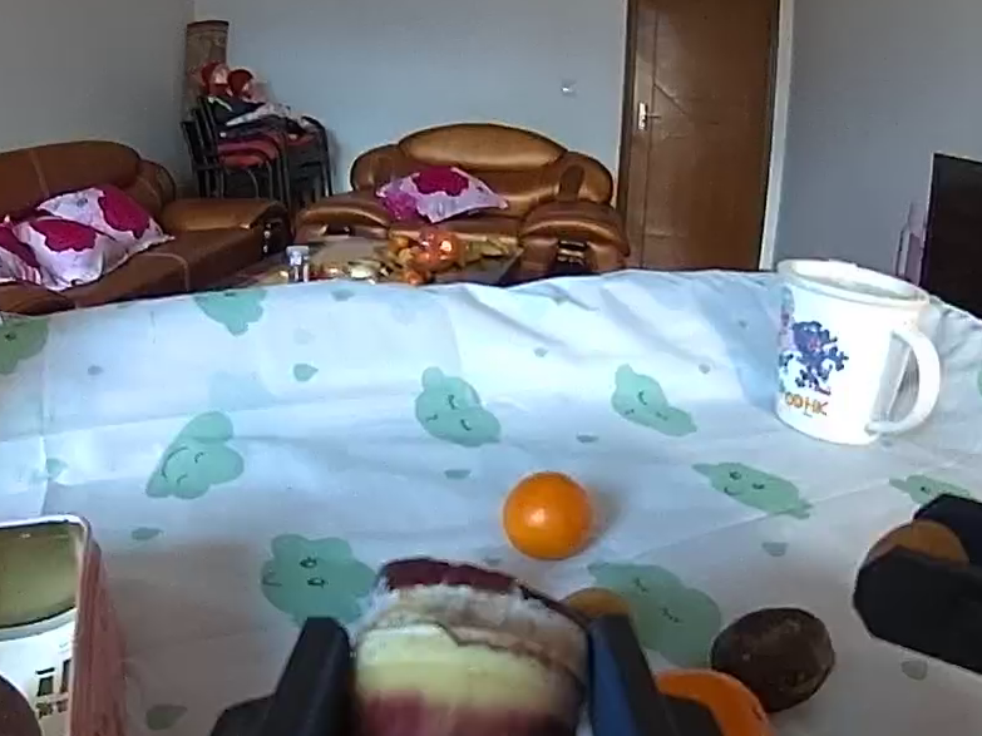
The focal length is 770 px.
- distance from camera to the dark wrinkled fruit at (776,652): 8.8 inches.
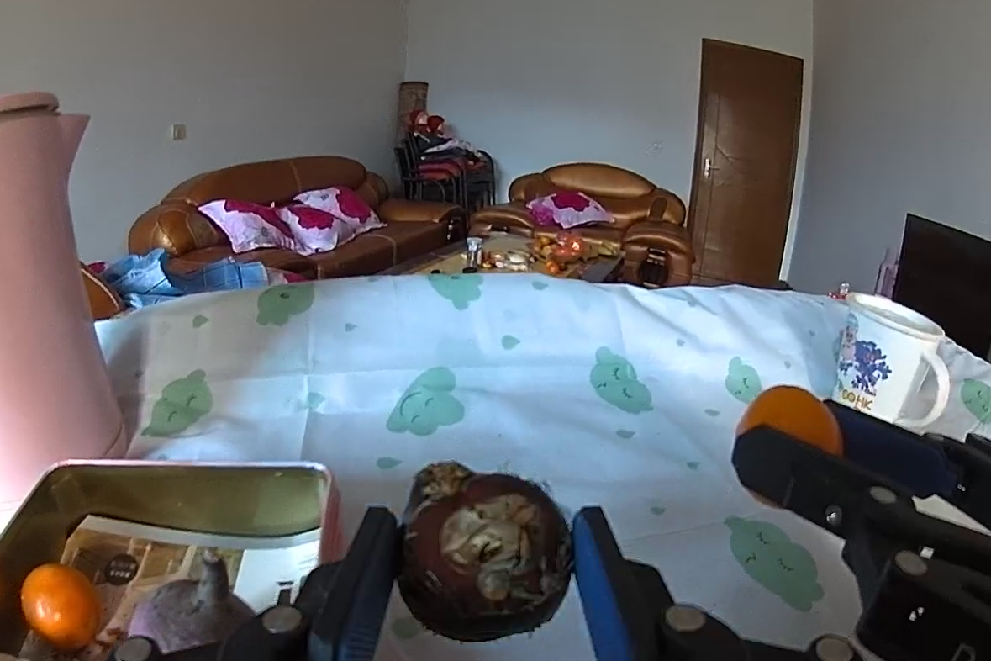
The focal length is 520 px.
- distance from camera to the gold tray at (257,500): 8.2 inches.
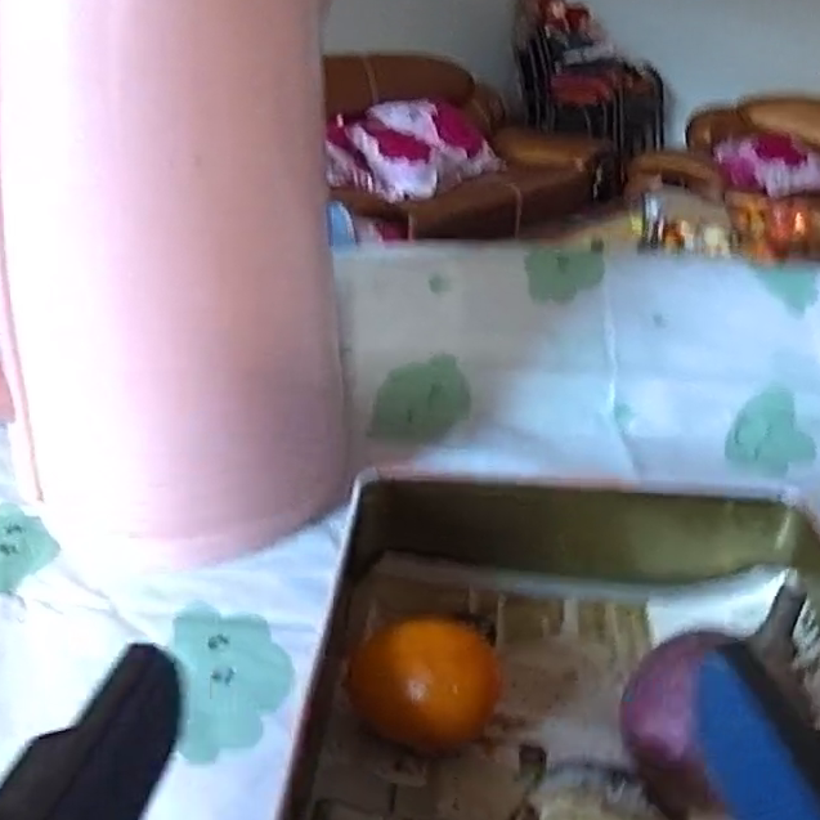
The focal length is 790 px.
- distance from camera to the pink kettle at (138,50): 7.9 inches.
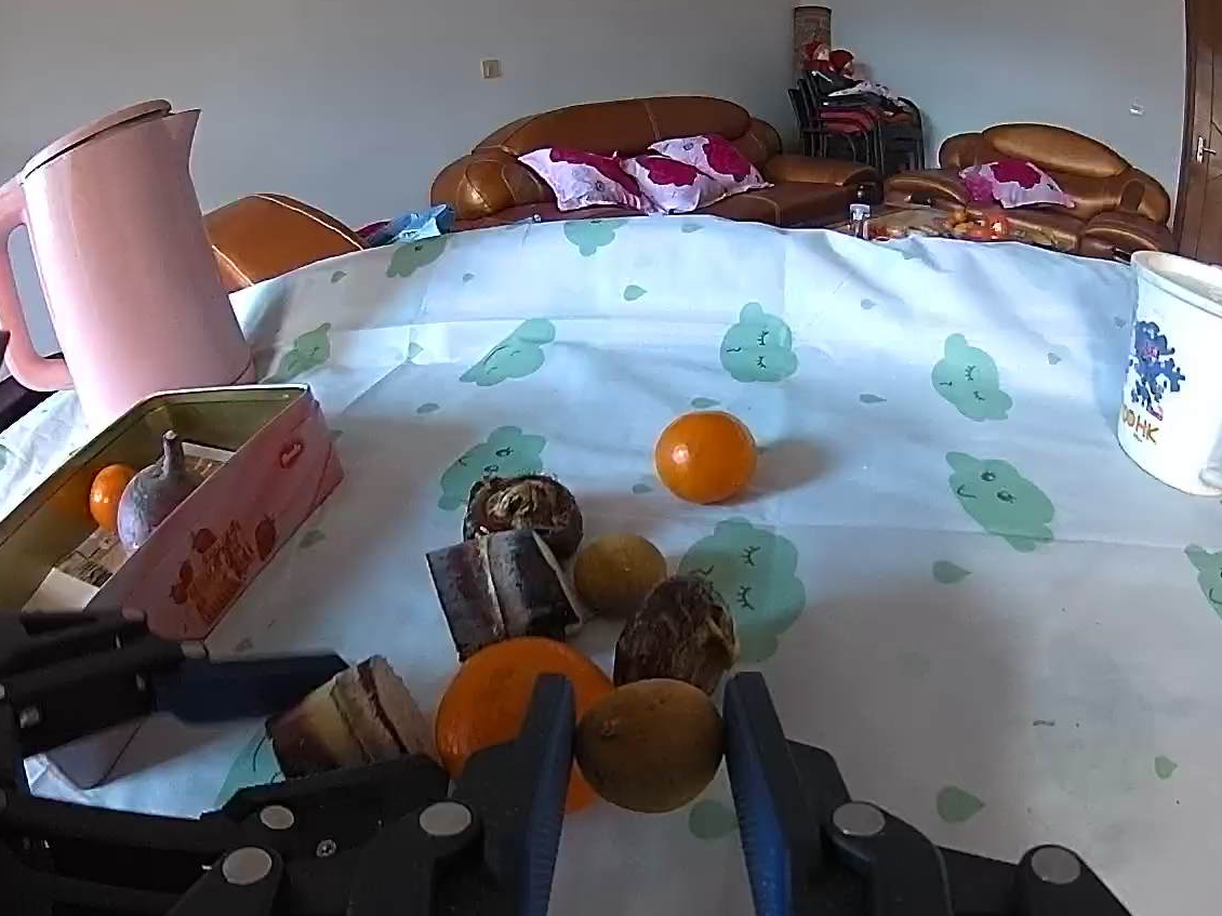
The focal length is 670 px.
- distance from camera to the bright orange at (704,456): 9.7 inches.
